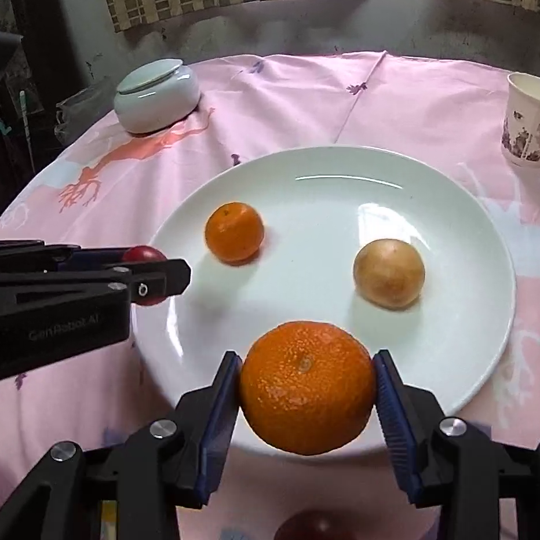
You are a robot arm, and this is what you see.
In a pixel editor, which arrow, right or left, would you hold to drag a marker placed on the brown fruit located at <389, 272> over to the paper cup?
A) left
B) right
B
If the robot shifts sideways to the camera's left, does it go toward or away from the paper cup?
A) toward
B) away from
B
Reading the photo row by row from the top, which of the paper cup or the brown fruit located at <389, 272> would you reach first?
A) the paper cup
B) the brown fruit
A
